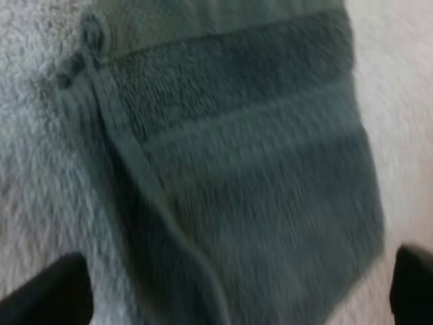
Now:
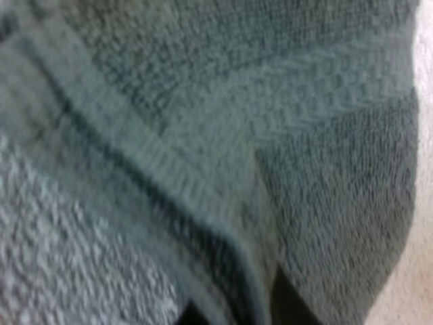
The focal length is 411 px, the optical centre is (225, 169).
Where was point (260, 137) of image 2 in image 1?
[269, 151]
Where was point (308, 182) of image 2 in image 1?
[305, 183]
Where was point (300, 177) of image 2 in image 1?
[299, 179]
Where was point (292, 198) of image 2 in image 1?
[295, 193]
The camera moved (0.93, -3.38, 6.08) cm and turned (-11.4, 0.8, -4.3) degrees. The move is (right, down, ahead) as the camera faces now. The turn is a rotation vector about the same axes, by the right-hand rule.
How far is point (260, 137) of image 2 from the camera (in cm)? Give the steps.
In image 1: (269, 151)
Lens distortion: small
With the camera's turn undone = (269, 151) rotated by (11.4, -0.8, 4.3) degrees = (269, 71)
Disparity in y = 71 - 137 = -66 px
Pixels from centre = 71 - 169 = -98 px
Depth = (focal length * move down - pixels from centre * move ahead) / disparity = (411 * (-3.38) - (-98) * 6.08) / (-66) = (-1389.18 - (-595.84)) / (-66) = -793.34 / (-66) = 12.0 cm
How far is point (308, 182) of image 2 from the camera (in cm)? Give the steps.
In image 1: (305, 183)
Lens distortion: small
With the camera's turn undone = (305, 183) rotated by (11.4, -0.8, 4.3) degrees = (302, 107)
Disparity in y = 107 - 182 = -75 px
Pixels from centre = 107 - 169 = -62 px
Depth = (focal length * move down - pixels from centre * move ahead) / disparity = (411 * (-3.38) - (-62) * 6.08) / (-75) = (-1389.18 - (-376.96)) / (-75) = -1012.22 / (-75) = 13.5 cm
